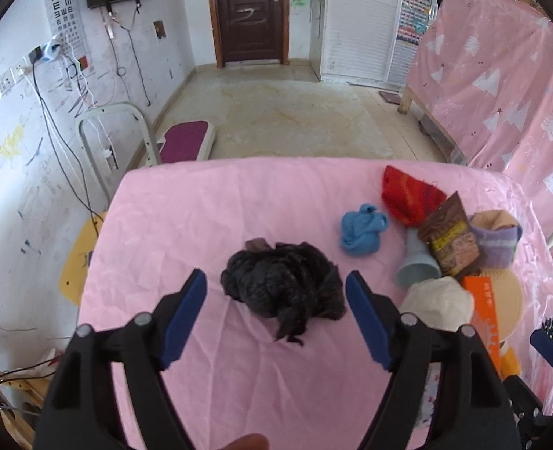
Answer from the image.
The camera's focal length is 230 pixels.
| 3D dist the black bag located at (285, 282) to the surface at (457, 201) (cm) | 13.1 |
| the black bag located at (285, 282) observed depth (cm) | 11.0 |
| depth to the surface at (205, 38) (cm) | 188.1 |
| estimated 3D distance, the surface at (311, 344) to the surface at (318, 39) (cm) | 255.9 |
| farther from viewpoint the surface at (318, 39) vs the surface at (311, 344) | surface at (318, 39) |
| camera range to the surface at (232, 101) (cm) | 171.8 |
